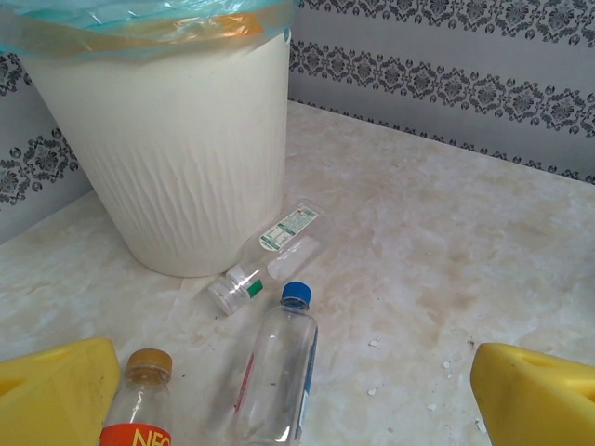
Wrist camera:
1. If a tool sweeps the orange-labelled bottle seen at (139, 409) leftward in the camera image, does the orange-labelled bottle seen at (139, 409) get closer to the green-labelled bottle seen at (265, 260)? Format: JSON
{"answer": "no"}
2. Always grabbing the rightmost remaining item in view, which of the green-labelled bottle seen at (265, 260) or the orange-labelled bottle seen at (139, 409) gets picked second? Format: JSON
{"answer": "the orange-labelled bottle"}
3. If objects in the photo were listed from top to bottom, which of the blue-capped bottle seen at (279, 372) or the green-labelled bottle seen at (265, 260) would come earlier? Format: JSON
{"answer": "the green-labelled bottle"}
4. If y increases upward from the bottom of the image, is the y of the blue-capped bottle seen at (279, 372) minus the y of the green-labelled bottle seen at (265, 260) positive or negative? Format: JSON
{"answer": "negative"}
